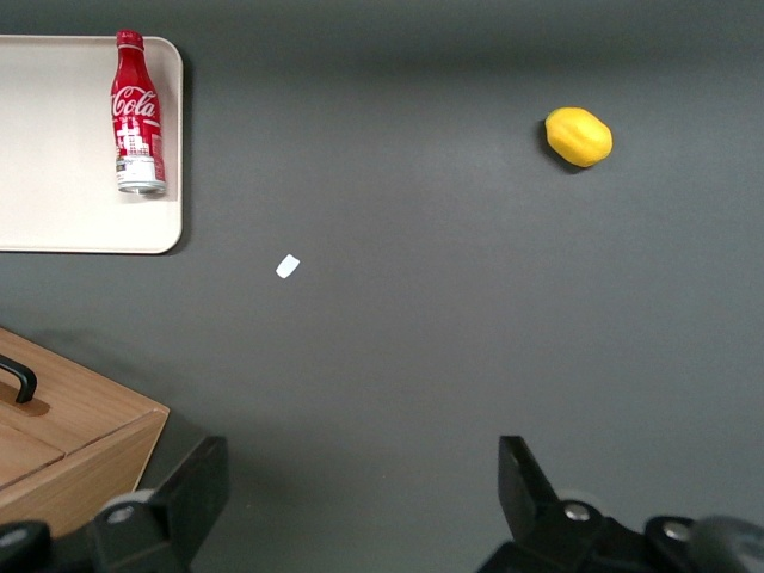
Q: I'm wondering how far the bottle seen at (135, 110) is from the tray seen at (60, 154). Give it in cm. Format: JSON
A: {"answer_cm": 13.6}
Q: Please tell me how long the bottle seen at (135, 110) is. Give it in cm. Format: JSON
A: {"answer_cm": 19.0}
